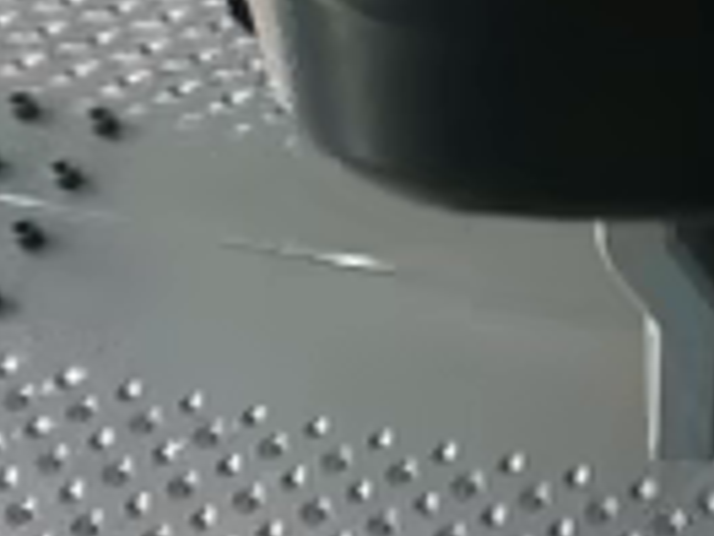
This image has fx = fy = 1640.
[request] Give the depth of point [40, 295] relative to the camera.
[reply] about 22in
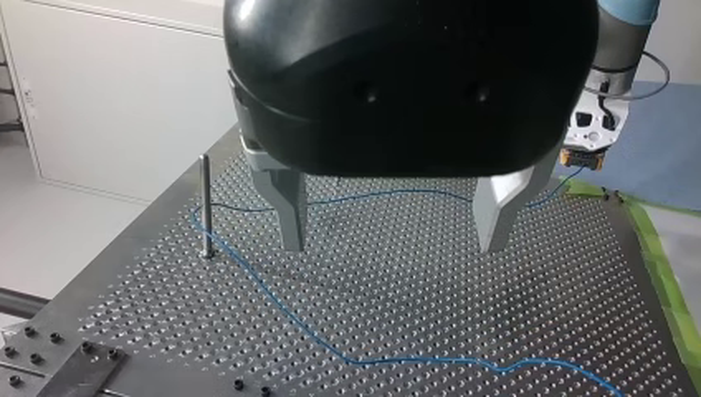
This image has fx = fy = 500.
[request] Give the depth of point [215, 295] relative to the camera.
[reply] about 25in
